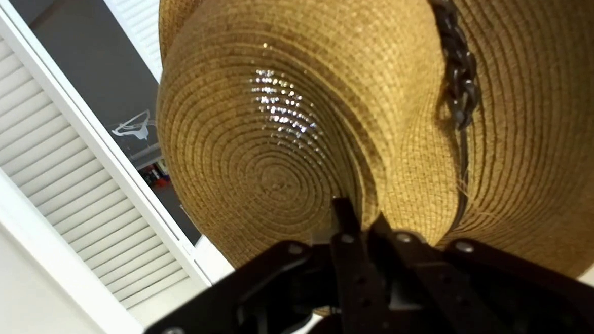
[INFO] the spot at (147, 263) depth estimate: 108.0 centimeters
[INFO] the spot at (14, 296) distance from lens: 83.9 centimeters
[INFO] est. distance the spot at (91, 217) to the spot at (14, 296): 24.9 centimeters
